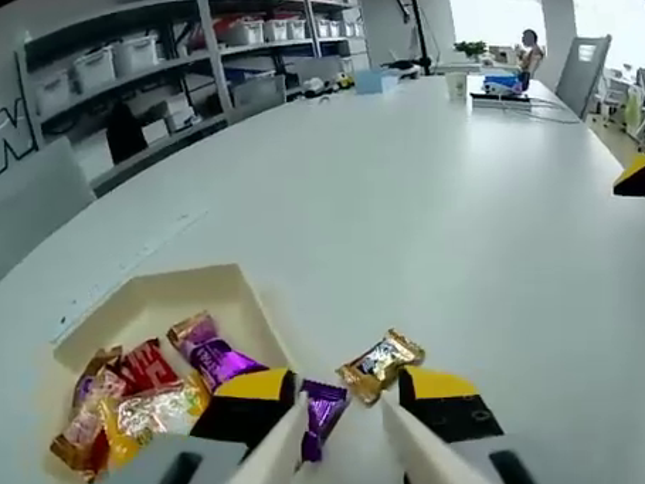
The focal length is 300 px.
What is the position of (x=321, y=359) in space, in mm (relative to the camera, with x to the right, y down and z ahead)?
(-2, 70, 170)

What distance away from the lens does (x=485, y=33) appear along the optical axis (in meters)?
3.580

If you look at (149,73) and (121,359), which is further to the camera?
(149,73)

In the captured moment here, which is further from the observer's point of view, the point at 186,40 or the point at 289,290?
the point at 186,40

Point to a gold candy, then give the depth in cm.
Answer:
(383, 364), 15.0 cm

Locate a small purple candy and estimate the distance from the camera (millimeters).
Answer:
[321,406], 135 millimeters

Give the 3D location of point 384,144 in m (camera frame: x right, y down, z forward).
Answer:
(0.105, -0.167, 0.483)

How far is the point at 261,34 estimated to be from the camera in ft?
7.576

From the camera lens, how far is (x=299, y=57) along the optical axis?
129.07 inches

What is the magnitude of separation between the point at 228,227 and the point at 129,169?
226.5 centimetres

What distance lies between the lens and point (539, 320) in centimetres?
14.8

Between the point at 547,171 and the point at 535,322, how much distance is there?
26.3 cm

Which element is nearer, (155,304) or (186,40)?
(155,304)

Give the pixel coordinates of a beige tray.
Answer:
(152, 307)

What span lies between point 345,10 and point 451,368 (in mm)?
4871

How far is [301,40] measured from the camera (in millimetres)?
2697

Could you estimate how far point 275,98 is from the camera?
203.0 centimetres

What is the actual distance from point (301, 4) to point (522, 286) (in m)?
3.815

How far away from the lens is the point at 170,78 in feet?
7.198

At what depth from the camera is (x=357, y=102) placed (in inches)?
36.32

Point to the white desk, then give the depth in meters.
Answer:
(452,209), 0.274 meters
